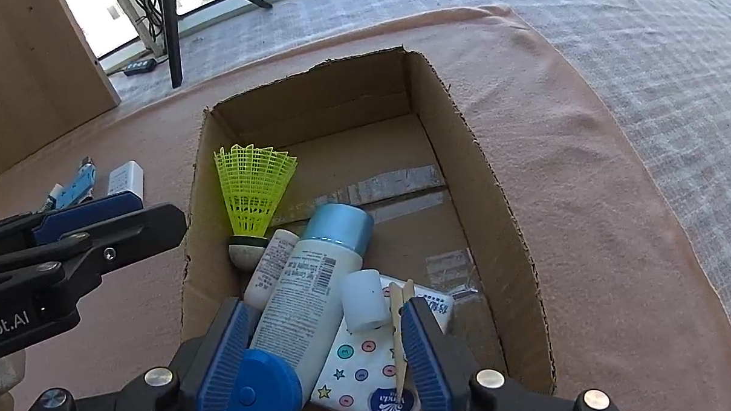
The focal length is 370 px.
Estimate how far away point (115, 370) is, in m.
0.245
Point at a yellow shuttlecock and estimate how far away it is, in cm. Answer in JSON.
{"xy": [255, 176], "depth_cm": 24.9}
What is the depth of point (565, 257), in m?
0.204
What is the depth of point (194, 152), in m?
0.357
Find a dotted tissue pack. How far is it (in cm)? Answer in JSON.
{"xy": [356, 383], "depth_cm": 16.8}
